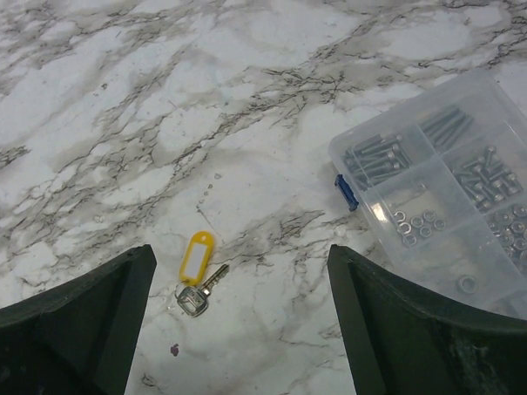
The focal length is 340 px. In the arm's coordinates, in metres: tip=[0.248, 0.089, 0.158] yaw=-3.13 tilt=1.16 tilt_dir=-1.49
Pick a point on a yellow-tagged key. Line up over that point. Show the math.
Yellow-tagged key: pixel (196, 262)
Where the gripper would land: (276, 283)
Offset right in the image: about -0.067 m
Offset up in the image: about 0.019 m
Image right, in the arm's axes = (cos(yaw), sin(yaw)) = (cos(-3.13), sin(-3.13)) = (-1.000, -0.012)
Image up, in the arm's axes = (-sin(yaw), cos(yaw)) = (0.012, -1.000)
Move = offset right * image right + offset up * image up = -0.067 * (-1.000, -0.012) + 0.019 * (0.012, -1.000) = (0.067, -0.018) m
Target = tip + move = (0.248, 0.089) + (0.067, -0.018) = (0.315, 0.071) m
Length of the move = sqrt(0.067^2 + (-0.018)^2) = 0.069 m
Lined up before the move (within 0.02 m)? 0.069 >= 0.02, so no
